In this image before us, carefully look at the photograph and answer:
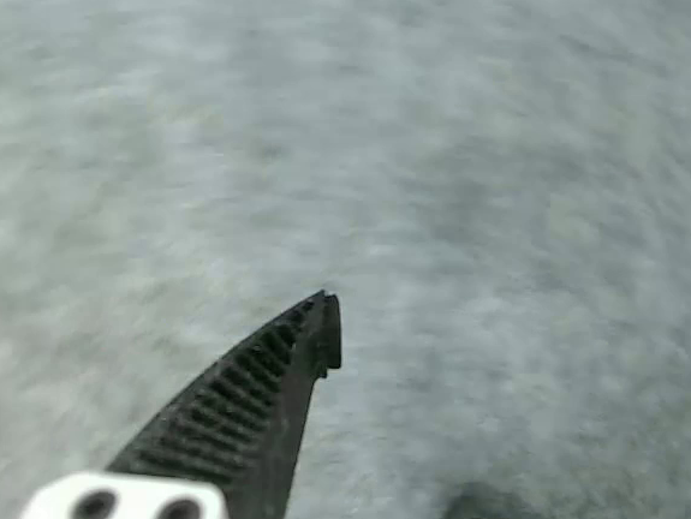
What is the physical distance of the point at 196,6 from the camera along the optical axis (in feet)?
0.511

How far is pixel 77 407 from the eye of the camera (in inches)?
6.83

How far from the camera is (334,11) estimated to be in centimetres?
15.8

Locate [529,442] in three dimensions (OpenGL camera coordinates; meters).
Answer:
(0.060, -0.060, -0.180)

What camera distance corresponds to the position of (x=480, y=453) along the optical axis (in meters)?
0.180

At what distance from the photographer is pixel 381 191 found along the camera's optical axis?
0.546 ft

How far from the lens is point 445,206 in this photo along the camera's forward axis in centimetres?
16.8

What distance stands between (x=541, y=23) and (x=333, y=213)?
8.4 cm

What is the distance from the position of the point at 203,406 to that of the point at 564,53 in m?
0.142

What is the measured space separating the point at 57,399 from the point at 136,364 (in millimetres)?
27

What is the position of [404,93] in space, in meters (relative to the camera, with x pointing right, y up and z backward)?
(0.018, 0.050, -0.162)

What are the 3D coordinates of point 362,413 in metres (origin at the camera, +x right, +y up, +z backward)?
(0.005, -0.050, -0.176)

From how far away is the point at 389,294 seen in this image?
171 millimetres

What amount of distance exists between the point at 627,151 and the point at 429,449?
11.3 centimetres

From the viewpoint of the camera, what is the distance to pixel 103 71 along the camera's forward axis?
0.158 meters

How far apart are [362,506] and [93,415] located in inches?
3.59

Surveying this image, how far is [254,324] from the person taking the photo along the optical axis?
0.561 ft
